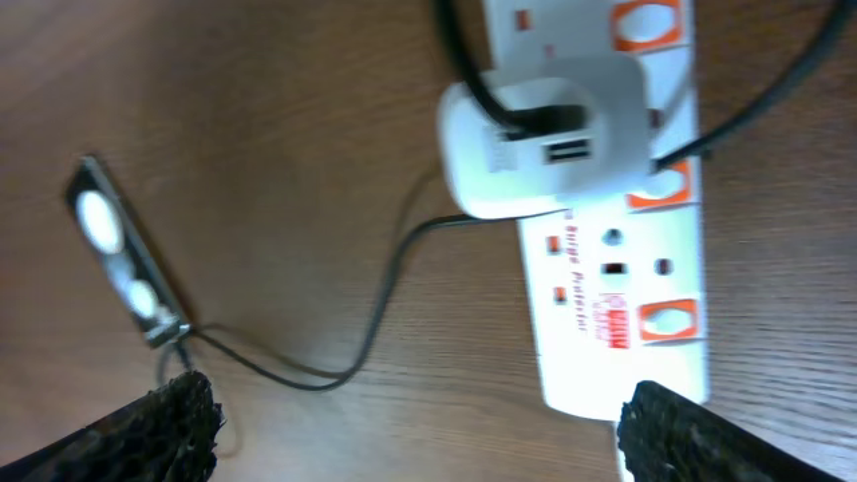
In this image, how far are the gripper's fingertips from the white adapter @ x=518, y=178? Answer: Something like 8.0 centimetres.
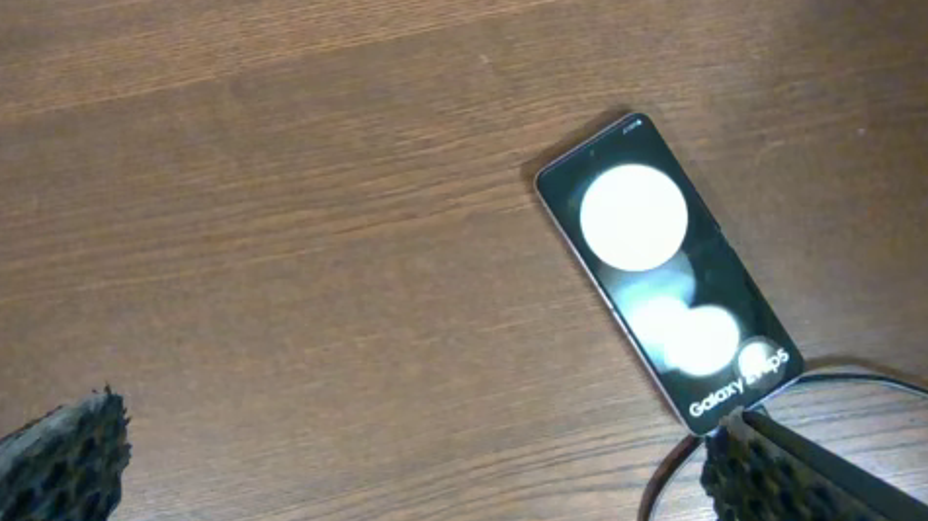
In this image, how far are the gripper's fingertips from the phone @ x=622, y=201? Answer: Something like 26.4 centimetres.
